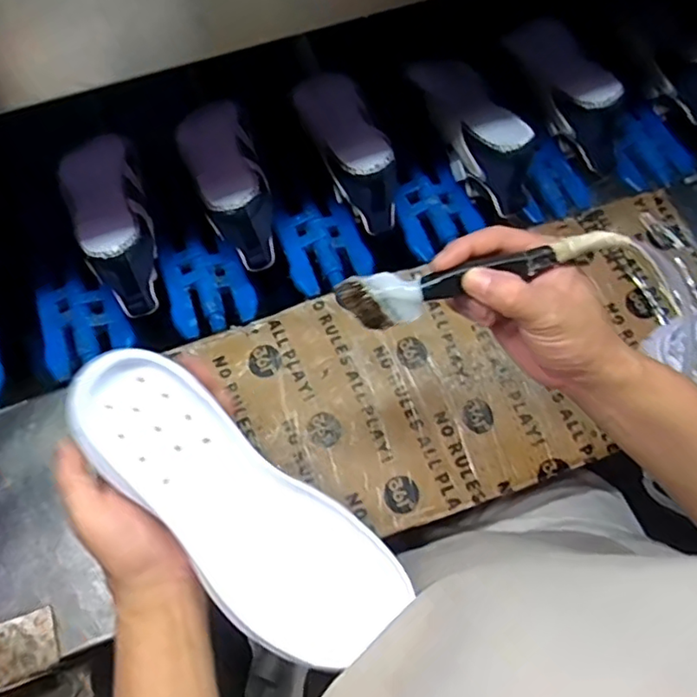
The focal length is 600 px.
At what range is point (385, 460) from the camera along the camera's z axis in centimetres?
57.5

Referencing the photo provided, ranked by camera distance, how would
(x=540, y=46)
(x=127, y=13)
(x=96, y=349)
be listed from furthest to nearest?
(x=540, y=46), (x=96, y=349), (x=127, y=13)

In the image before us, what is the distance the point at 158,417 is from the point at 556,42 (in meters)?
0.640

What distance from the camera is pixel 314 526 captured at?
1.386 ft

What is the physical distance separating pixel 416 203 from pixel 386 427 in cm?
28.9

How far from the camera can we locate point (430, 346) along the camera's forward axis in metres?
0.612

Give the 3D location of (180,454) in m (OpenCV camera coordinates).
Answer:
(-0.118, 0.075, 0.423)

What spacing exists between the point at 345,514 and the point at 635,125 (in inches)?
24.93

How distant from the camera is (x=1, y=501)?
0.558 m

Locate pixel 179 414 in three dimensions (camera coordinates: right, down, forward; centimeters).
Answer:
(-12.2, 4.7, 43.2)

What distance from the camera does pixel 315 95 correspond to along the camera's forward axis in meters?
0.704

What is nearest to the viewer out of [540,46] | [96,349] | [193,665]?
[193,665]

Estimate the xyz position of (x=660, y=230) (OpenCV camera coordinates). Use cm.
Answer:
(34.6, -13.1, 66.8)

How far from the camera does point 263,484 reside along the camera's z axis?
42.6 cm

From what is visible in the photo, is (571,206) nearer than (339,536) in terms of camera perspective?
No

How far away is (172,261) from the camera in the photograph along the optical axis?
0.683 m

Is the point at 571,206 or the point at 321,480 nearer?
the point at 321,480

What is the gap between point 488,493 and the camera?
57.1 cm

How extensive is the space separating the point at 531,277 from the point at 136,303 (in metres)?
0.417

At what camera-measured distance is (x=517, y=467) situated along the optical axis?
582 mm

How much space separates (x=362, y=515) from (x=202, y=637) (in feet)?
0.613

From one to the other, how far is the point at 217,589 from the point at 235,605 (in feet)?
0.052

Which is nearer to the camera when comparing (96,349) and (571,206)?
(96,349)
